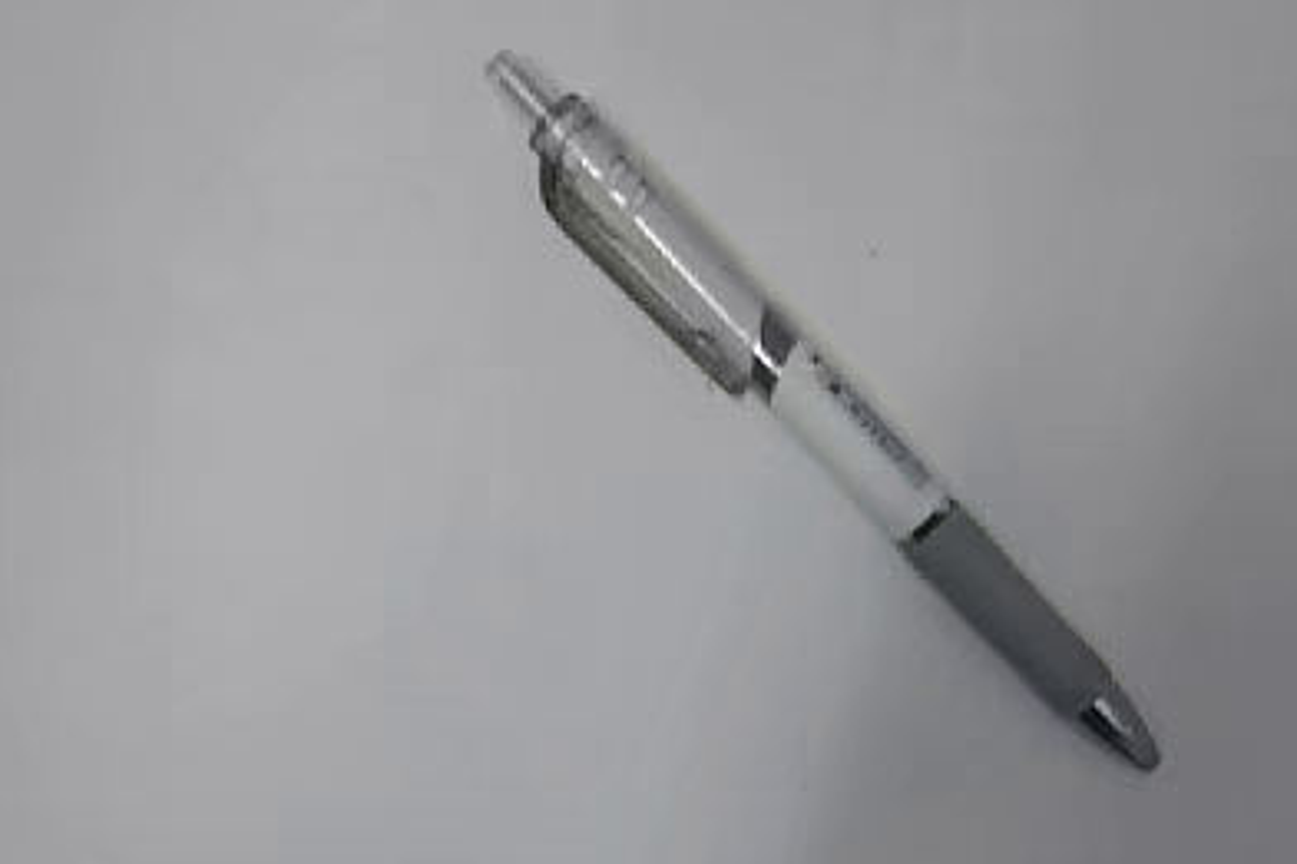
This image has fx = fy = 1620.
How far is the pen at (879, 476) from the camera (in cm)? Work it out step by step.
Physical size ≈ 14.8 cm
Edges: (488, 73), (1156, 762)
Size in pixels = √((1156 − 488)² + (762 − 73)²) = 960 px
Distance = focal length × physical size ÷ size in pixels = 1620 × 14.8 ÷ 960 = 25.0 cm
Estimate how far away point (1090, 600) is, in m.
0.26
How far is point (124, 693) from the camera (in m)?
0.26
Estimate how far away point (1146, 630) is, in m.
0.26
